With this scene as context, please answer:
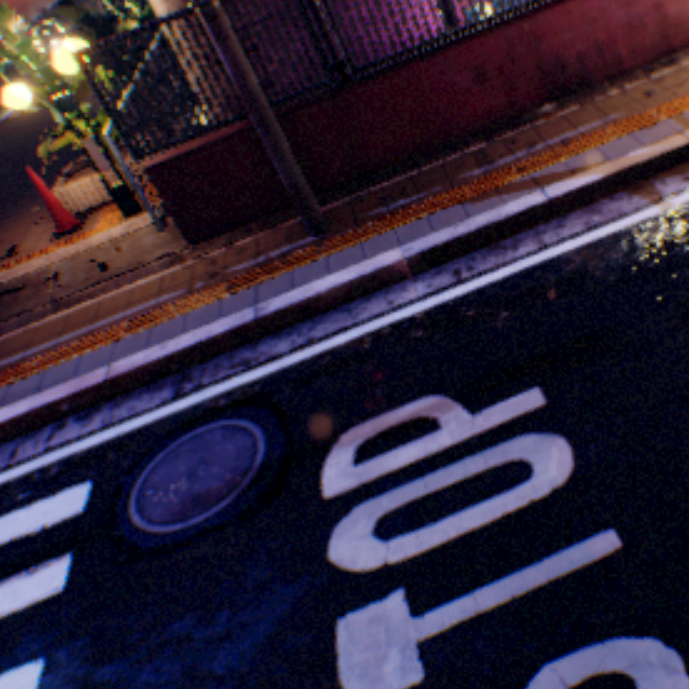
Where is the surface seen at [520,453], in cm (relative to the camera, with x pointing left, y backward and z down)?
(-111, -490, 66)

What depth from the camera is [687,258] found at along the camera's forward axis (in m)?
5.67

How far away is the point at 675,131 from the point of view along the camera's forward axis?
683cm

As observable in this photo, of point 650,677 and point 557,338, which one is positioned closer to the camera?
point 650,677

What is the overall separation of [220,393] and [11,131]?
12.7 m

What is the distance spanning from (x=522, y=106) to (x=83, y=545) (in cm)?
585

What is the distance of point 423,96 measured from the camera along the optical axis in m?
8.16

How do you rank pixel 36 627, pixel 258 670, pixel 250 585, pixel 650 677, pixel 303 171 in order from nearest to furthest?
pixel 650 677 < pixel 258 670 < pixel 250 585 < pixel 36 627 < pixel 303 171

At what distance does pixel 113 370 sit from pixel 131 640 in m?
2.88

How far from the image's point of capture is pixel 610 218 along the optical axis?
6508mm

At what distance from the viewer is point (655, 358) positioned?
5017 mm

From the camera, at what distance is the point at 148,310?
8.17 meters

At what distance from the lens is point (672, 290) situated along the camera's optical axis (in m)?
5.46

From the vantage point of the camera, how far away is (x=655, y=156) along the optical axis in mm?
6627

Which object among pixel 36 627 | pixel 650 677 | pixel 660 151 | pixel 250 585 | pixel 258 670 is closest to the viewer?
pixel 650 677

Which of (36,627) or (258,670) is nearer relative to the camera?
(258,670)

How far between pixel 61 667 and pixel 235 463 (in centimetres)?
159

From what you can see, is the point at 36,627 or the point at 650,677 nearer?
the point at 650,677

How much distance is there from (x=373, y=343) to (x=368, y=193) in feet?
8.00

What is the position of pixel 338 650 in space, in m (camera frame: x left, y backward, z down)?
(-0.01, -4.40, 1.58)

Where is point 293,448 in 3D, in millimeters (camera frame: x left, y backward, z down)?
(312, -5898, 706)

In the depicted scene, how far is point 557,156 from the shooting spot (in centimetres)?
732

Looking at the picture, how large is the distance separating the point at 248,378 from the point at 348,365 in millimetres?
934
